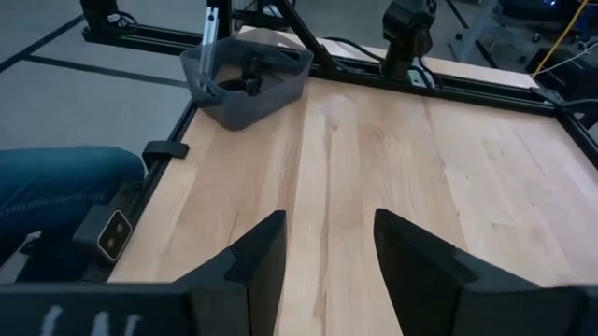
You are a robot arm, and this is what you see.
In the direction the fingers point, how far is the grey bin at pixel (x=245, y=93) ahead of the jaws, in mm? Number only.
353
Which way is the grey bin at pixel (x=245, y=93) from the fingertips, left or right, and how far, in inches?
left by 3.6
